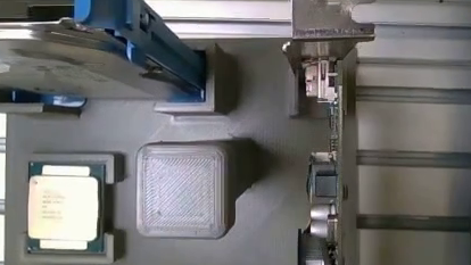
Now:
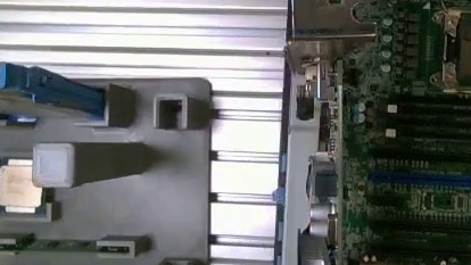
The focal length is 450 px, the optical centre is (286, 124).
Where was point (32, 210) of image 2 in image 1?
[83, 246]
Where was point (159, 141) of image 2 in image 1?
[280, 136]
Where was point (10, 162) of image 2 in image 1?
[46, 170]
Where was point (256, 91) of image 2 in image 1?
[426, 58]
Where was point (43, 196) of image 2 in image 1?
[100, 222]
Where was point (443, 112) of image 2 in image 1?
out of view
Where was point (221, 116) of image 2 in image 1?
[374, 97]
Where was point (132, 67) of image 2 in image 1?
[231, 22]
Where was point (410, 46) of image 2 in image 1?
out of view
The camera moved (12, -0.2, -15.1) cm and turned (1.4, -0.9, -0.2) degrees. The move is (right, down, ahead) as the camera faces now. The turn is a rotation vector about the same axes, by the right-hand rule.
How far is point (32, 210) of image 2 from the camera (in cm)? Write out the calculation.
Match in image 1: (83, 246)
Lens distortion: small
Corrected for the turn = (83, 246) rotated by (-1.4, 0.9, 0.2) degrees = (90, 256)
Parallax in x = 90 − 32 = 58 px
Pixels from centre = 90 − 286 = -196 px
Depth = (focal length × move right − pixels from centre × move ahead) / parallax = (450 × 12 − (-196) × (-15.1)) / 58 = (5400 − 2959.6) / 58 = 2440.4 / 58 = 42.1 cm
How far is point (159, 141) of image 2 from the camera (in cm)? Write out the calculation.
Match in image 1: (280, 136)
Lens distortion: small
Corrected for the turn = (280, 136) rotated by (-1.4, 0.9, 0.2) degrees = (287, 147)
Parallax in x = 287 − 159 = 128 px
Pixels from centre = 287 − 286 = 1 px
Depth = (focal length × move right − pixels from centre × move ahead) / parallax = (450 × 12 − 1 × (-15.1)) / 128 = (5400 − (-15.1)) / 128 = 5415.1 / 128 = 42.3 cm
